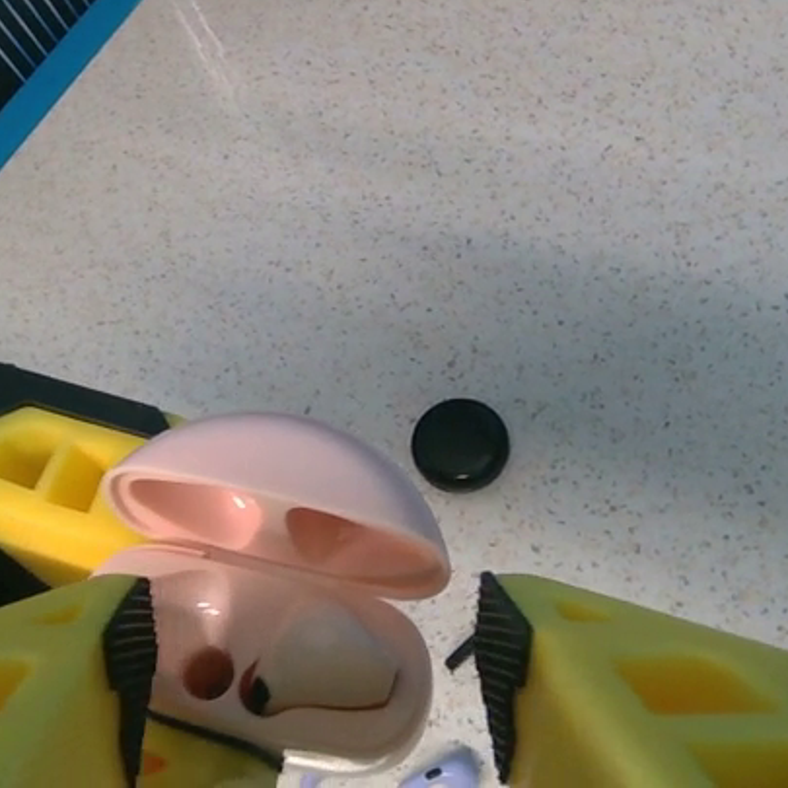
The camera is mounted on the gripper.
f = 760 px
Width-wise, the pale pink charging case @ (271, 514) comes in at 1.6 inches.
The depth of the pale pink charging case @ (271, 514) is 3.9 inches.
